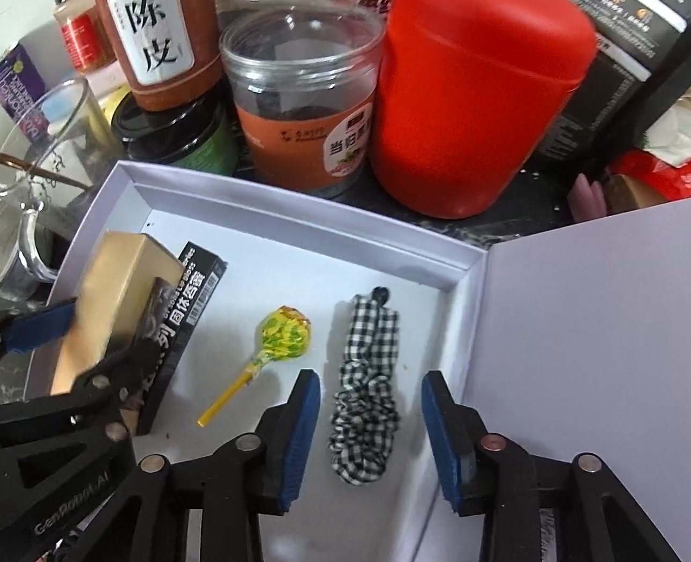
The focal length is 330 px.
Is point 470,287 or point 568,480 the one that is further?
point 470,287

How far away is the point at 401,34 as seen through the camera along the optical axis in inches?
4.56

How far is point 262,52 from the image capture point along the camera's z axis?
0.412ft

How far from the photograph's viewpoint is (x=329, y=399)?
173 millimetres

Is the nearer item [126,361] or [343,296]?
[126,361]

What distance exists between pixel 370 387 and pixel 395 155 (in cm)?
12.8

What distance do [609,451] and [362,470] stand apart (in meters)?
0.11

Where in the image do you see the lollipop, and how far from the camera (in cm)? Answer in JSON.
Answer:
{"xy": [284, 335], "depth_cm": 16.2}

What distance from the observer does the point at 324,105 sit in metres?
0.14

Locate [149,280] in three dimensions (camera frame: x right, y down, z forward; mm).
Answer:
(-100, -1, 148)

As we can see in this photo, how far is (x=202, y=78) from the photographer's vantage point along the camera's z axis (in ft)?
0.46

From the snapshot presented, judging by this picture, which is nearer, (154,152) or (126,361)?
(126,361)

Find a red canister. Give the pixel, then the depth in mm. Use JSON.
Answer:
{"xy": [480, 86], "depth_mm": 113}

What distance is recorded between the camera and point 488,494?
0.189ft

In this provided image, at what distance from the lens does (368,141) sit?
0.20 metres

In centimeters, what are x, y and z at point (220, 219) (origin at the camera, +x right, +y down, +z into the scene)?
(-7.9, -3.9, 19.6)

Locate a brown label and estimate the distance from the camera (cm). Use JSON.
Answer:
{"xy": [293, 152], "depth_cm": 17.0}

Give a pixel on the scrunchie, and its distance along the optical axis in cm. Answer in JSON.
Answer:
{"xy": [364, 381], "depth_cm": 15.5}

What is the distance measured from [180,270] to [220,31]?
0.13 metres

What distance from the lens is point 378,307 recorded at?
170 mm

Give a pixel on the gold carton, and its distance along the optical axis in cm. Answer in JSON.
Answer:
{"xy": [110, 290], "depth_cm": 13.1}

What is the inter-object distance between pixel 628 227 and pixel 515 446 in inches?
3.40

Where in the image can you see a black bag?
[645, 6]
